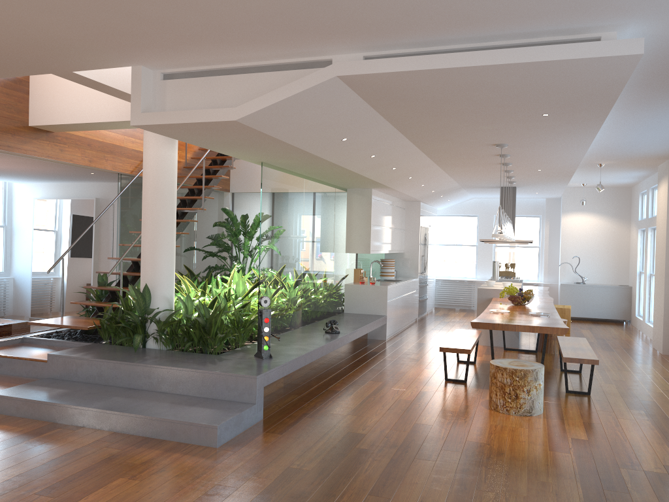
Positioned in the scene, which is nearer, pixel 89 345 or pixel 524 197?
pixel 89 345

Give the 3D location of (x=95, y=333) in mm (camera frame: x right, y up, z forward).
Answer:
(-2592, -890, 6288)

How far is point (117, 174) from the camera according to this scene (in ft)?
27.5

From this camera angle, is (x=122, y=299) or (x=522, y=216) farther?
(x=522, y=216)

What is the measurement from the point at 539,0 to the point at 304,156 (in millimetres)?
3000

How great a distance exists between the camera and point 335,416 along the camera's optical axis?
478 centimetres

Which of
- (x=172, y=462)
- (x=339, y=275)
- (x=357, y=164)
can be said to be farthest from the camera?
(x=339, y=275)

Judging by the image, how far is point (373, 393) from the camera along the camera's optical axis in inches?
219

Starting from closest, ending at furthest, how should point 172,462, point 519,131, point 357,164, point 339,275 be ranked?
point 172,462 → point 519,131 → point 357,164 → point 339,275

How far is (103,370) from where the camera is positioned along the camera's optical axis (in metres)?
5.02

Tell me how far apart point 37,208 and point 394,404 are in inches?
306

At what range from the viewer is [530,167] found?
25.9ft

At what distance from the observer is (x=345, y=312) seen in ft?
29.1

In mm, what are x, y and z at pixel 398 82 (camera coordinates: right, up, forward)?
(429, 1137, 3901)

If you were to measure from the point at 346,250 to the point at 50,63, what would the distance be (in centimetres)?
529

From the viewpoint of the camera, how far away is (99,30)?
11.7 feet

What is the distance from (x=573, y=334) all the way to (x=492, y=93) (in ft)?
22.1

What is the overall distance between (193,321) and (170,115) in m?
2.09

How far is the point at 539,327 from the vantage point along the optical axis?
5411mm

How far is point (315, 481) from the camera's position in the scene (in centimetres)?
347

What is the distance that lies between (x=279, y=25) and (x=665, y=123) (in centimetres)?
431

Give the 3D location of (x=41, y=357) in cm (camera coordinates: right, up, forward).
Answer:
(-269, -98, 531)
